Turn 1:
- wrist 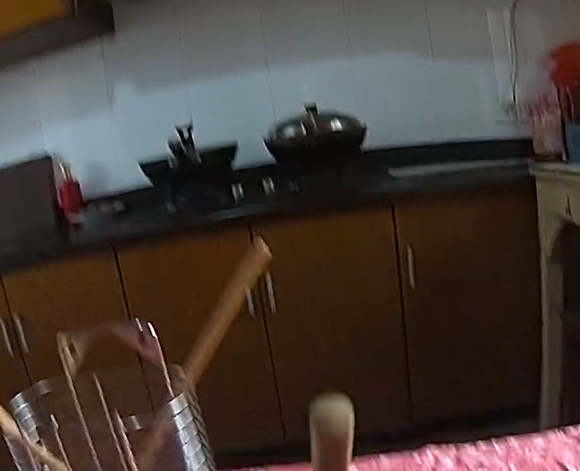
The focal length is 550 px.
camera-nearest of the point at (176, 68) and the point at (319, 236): The point at (319, 236).
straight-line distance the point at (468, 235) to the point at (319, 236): 1.3 feet.
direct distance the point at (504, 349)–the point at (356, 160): 2.6 feet.
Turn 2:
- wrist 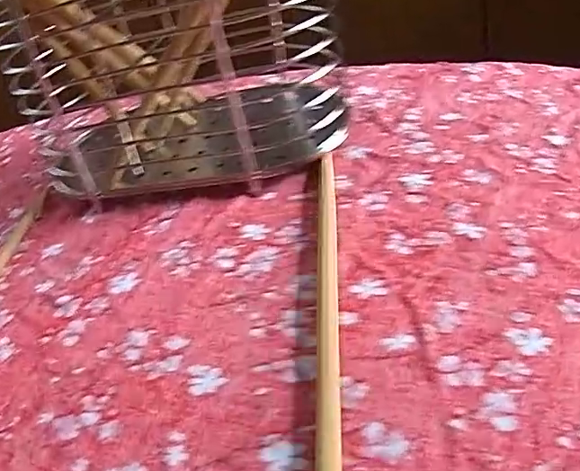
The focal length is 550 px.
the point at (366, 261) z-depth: 0.6 feet.
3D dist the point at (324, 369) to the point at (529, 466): 0.2 feet.
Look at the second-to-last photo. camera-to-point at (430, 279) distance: 4.9 feet.
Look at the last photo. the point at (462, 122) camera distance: 0.9 feet.
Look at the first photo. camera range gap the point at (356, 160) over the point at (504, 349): 1.0 feet.
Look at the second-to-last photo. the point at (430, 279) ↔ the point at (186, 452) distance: 4.1 feet.
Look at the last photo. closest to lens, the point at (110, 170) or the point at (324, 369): The point at (324, 369).
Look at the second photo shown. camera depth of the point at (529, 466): 0.4 feet.
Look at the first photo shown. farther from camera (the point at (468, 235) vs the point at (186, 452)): The point at (468, 235).
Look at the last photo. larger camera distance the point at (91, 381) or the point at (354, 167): The point at (354, 167).
